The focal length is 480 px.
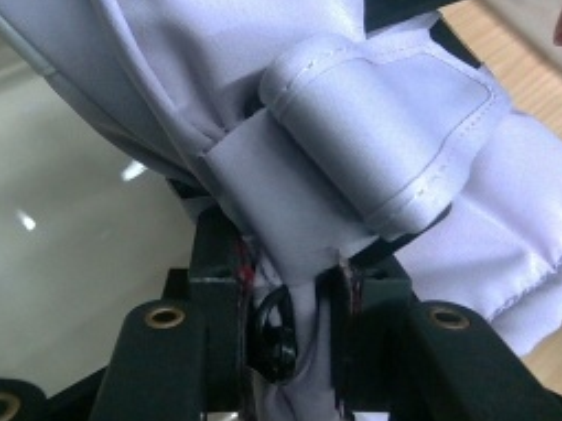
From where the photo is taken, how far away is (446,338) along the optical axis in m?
0.069

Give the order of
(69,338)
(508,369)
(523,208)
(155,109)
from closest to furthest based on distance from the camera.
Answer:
(508,369), (155,109), (523,208), (69,338)

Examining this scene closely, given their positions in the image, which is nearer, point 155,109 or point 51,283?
point 155,109

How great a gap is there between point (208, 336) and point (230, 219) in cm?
2.7

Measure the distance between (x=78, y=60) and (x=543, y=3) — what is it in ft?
1.533

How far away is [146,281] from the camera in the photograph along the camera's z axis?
0.798ft

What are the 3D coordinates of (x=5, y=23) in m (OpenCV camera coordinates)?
(-0.053, -0.036, 0.088)

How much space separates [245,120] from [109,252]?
179mm

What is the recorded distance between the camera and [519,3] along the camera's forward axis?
0.432 metres

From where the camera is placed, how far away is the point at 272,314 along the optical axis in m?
0.087

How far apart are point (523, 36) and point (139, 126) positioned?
0.416m

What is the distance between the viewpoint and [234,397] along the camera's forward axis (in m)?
0.078

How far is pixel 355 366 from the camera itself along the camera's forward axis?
80mm

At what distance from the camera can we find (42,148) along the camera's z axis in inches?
9.90

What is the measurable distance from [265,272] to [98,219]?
186 mm

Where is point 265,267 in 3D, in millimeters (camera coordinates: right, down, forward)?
(-3, 11, 88)

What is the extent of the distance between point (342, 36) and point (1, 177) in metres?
0.222

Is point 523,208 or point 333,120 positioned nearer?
point 333,120

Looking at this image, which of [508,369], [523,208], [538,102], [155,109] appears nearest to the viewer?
[508,369]

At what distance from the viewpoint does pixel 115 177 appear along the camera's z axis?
0.851 feet

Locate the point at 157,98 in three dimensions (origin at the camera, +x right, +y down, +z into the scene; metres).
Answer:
(-0.023, -0.020, 0.086)

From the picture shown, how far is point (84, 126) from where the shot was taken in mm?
265
